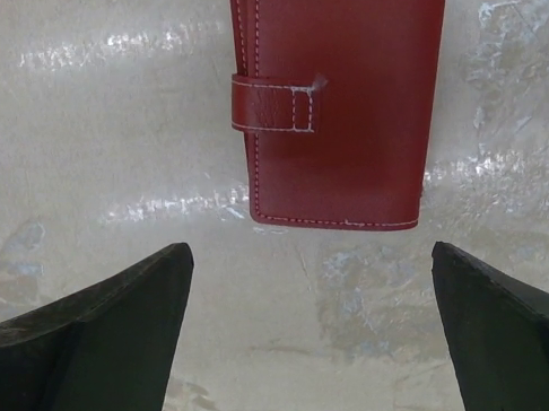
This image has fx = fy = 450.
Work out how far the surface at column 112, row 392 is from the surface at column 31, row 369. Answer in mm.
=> 30 millimeters
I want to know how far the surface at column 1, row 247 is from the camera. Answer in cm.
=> 25.3 centimeters
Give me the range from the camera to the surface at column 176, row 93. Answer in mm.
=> 198 millimeters
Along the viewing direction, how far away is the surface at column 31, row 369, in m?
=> 0.070 meters
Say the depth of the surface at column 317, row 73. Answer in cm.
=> 16.2 centimeters
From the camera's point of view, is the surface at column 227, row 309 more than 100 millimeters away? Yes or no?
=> yes
